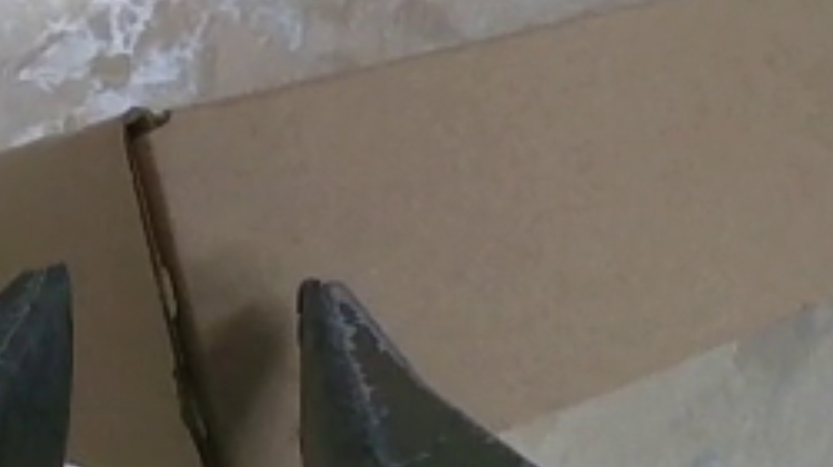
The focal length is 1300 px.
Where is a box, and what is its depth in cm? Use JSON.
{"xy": [571, 205], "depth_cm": 17.7}
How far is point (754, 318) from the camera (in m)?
0.189
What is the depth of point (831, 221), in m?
0.198
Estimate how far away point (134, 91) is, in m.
0.253
